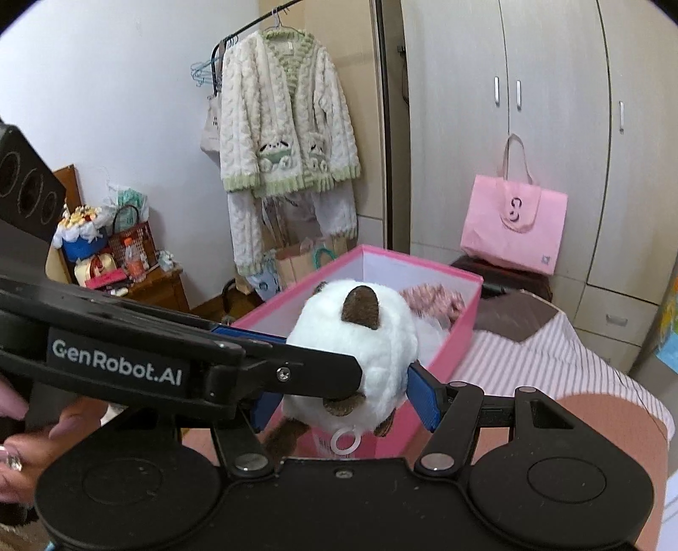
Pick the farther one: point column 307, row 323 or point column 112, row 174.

point column 112, row 174

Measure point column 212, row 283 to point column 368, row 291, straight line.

172.7 centimetres

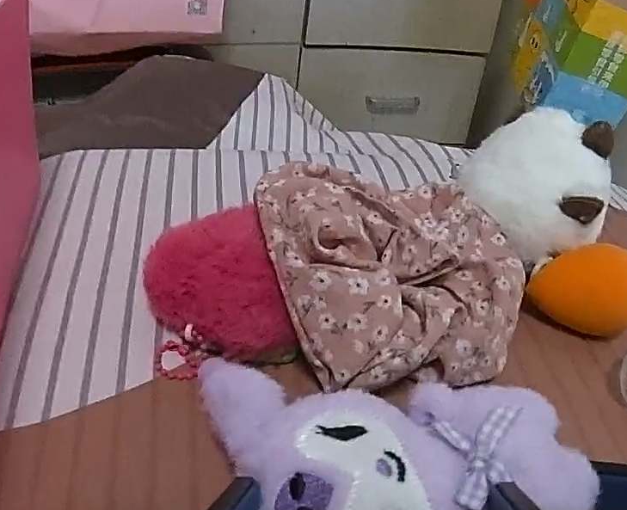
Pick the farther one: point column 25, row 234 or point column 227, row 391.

point column 25, row 234

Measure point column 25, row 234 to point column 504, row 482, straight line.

23.2 centimetres

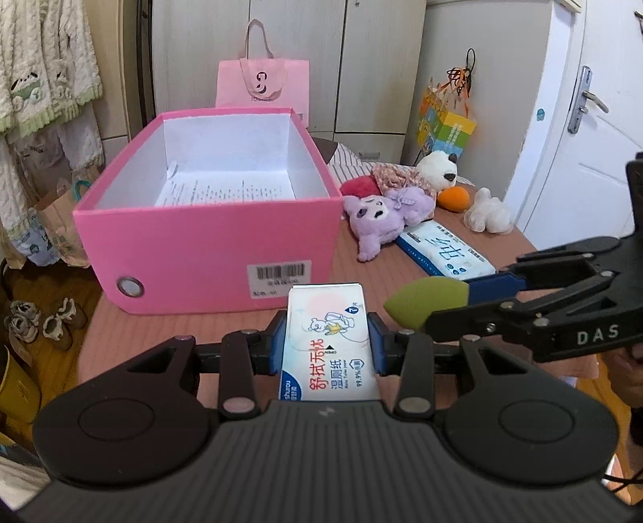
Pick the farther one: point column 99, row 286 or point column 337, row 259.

point column 99, row 286

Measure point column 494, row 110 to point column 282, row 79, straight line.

69.2 centimetres

